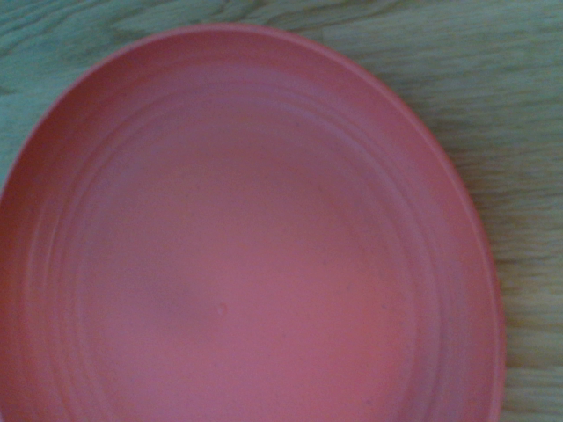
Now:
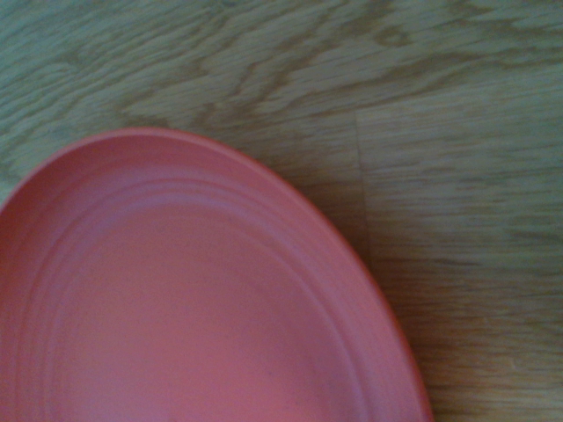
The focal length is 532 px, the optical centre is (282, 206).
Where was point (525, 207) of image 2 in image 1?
[447, 102]
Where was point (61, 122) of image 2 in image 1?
[48, 36]
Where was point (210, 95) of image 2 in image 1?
[197, 13]
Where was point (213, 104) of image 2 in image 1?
[199, 21]
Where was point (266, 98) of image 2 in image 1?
[248, 17]
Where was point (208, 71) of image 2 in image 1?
out of view
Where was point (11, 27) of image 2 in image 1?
out of view
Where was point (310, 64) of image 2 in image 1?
out of view
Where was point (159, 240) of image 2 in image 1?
[145, 137]
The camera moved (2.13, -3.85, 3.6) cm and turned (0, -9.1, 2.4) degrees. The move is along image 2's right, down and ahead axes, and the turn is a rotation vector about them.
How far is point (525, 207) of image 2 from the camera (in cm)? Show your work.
Same point in image 1: (447, 102)
Lens distortion: small
Corrected for the turn = (447, 102) rotated by (0, 9.1, -2.4) degrees = (540, 86)
Shift in y = 86 - 207 = -121 px
Pixels from centre = 86 - 206 = -120 px
Depth = (focal length × move down - pixels from centre × move ahead) / shift = (532 × (-3.85) - (-120) × 3.6) / (-121) = (-2048.2 - (-432)) / (-121) = -1616.2 / (-121) = 13.4 cm
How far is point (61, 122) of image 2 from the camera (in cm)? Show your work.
Same point in image 1: (48, 36)
Lens distortion: small
Corrected for the turn = (48, 36) rotated by (0, 9.1, -2.4) degrees = (137, 53)
Shift in x = 137 - 61 = 76 px
Pixels from centre = 137 - 282 = -145 px
Depth = (focal length × move right - pixels from centre × move ahead) / shift = (532 × 2.13 - (-145) × 3.6) / 76 = (1133.16 - (-522)) / 76 = 1655.16 / 76 = 21.8 cm
